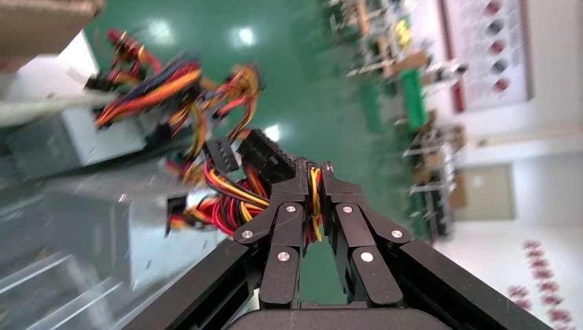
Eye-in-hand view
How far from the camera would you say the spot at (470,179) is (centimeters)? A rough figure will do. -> 364 cm
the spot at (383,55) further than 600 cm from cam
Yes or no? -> No
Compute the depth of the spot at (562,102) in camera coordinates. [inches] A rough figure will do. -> 124 in
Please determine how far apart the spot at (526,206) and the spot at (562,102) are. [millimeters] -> 1216 mm
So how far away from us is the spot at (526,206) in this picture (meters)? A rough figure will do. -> 3.53 m
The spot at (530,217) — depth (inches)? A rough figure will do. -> 140 in
